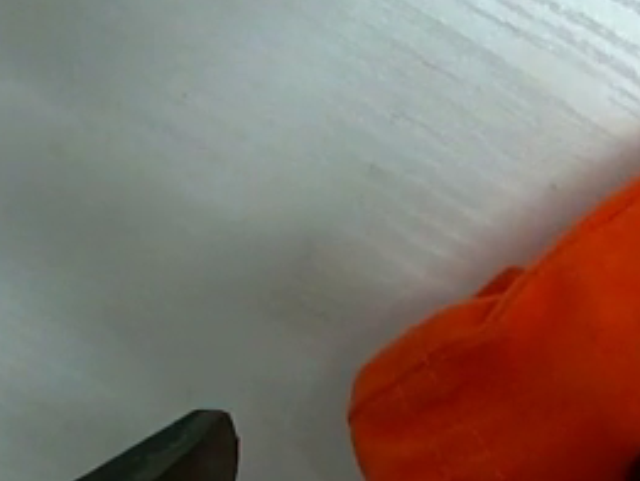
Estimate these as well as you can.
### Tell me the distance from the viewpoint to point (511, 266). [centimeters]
15.9cm

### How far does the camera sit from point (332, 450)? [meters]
0.165m

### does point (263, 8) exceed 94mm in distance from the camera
yes

